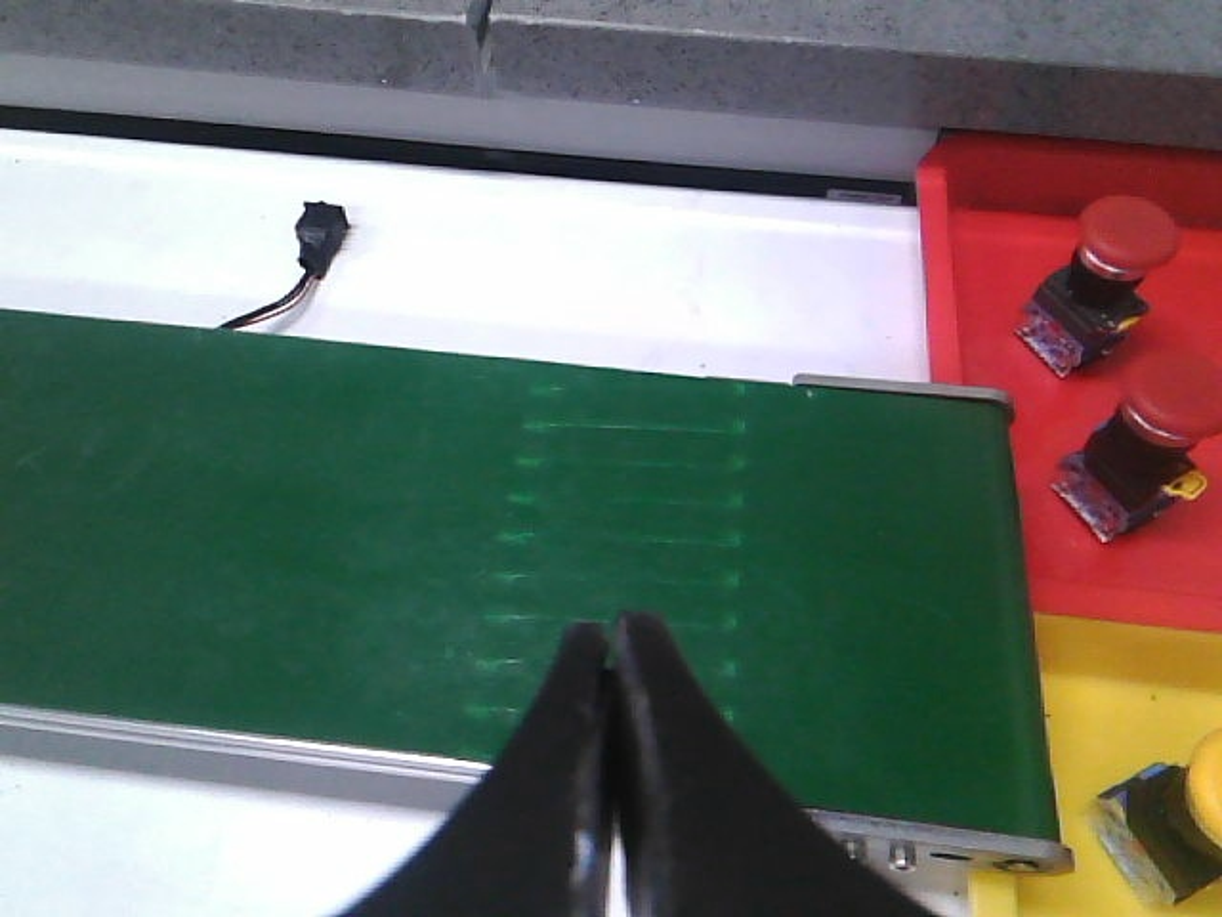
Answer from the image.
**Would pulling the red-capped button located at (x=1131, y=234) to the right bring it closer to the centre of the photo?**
No.

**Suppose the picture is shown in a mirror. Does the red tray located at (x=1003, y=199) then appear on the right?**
No.

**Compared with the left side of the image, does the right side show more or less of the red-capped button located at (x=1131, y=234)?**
More.

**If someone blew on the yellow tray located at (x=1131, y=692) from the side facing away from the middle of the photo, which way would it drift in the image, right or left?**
Left.

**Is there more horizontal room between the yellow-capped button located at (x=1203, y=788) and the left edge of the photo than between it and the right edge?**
Yes.

